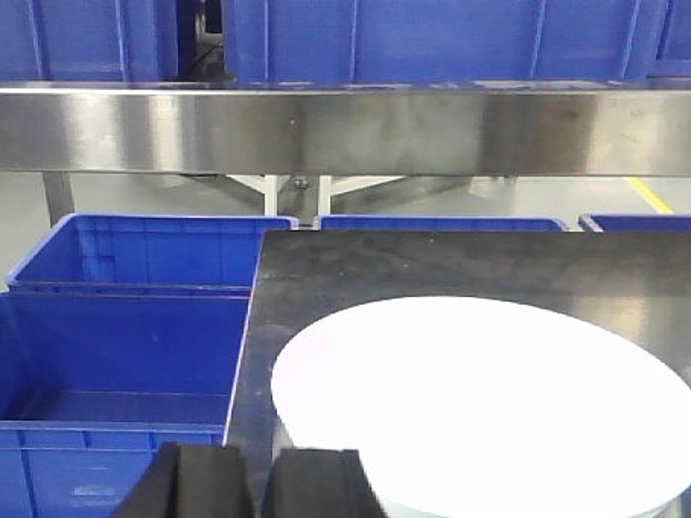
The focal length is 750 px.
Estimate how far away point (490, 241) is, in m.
0.558
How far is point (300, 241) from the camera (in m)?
0.570
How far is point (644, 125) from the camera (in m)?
0.514
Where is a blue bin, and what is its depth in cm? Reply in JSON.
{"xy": [332, 41], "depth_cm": 57.2}
